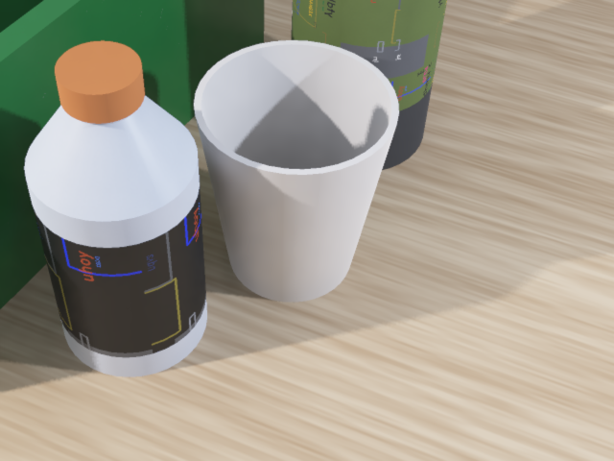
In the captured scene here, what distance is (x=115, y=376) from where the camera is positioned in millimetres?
421

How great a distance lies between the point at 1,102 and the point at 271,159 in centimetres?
13.4

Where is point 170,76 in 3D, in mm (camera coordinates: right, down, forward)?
(-71, -80, 497)

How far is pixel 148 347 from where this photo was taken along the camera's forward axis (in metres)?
0.408

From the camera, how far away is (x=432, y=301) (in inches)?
17.98

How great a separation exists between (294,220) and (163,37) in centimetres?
13.7

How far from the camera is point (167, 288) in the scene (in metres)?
0.387

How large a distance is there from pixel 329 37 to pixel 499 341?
0.533 ft

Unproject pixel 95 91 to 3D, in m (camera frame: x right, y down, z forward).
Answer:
(-0.072, -0.047, 0.327)

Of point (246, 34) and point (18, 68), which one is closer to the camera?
point (18, 68)

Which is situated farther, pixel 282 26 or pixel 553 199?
pixel 282 26

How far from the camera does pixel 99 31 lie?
425mm

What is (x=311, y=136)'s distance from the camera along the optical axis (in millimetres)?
458

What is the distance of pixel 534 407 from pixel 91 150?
22.0cm

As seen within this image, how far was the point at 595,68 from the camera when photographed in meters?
0.582

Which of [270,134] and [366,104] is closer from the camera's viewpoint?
[366,104]

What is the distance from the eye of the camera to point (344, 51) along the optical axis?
426 mm

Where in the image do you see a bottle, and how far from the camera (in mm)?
(119,216), 347 mm
